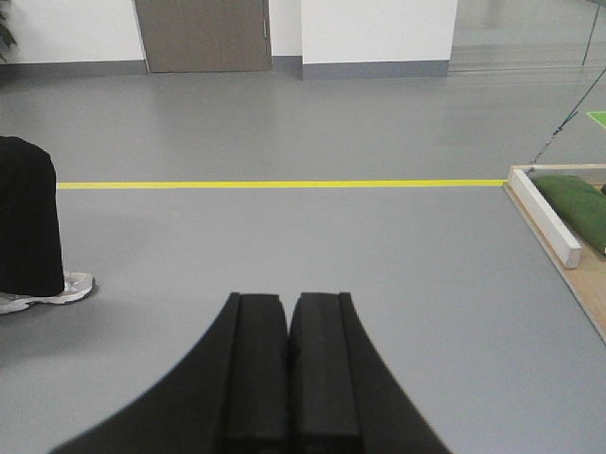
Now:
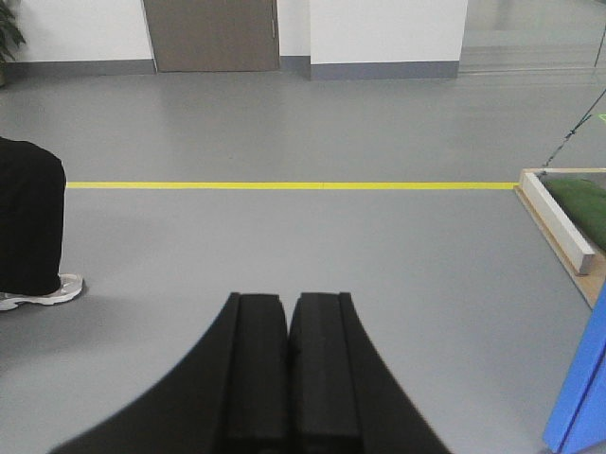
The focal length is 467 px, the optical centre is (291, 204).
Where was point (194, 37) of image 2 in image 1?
[186, 37]
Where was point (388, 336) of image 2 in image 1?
[381, 330]
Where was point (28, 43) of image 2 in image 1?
[20, 44]
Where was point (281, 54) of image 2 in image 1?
[273, 54]
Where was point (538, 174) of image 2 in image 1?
[526, 171]
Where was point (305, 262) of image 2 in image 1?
[299, 259]
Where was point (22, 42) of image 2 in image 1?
[13, 43]
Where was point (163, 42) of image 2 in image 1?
[155, 42]
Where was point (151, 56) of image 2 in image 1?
[142, 56]
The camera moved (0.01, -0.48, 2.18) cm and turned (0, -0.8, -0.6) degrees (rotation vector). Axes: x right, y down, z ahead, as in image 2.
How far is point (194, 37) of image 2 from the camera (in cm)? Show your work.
In image 1: (186, 37)
Lens distortion: small
With the camera's turn undone = (186, 37) rotated by (0, 0.8, 0.6) degrees = (195, 36)
Shift in x = 195 - 194 = 1 px, too small to triangulate
Estimated depth ≈ 329.2 cm
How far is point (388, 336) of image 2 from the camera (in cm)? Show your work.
In image 1: (381, 330)
Lens distortion: small
With the camera's turn undone = (381, 330) rotated by (0, 0.8, 0.6) degrees = (386, 331)
Shift in y = 331 - 336 = -5 px, too small to triangulate
Estimated depth ≈ 123.9 cm
